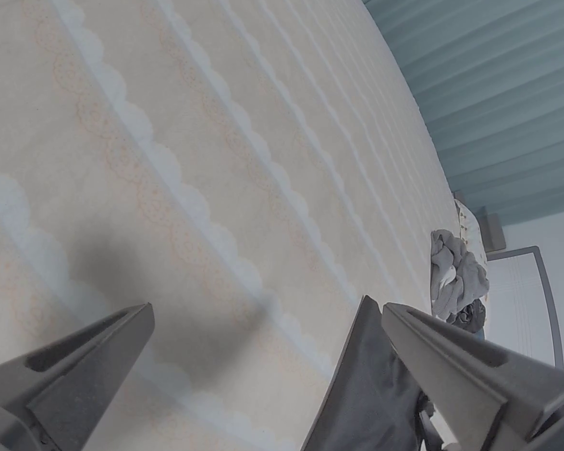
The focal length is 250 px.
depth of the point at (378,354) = 25.7 cm
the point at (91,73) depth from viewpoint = 9.8 cm
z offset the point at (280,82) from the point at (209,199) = 7.5 cm
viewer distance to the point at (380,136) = 42.0 cm
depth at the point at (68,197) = 9.0 cm
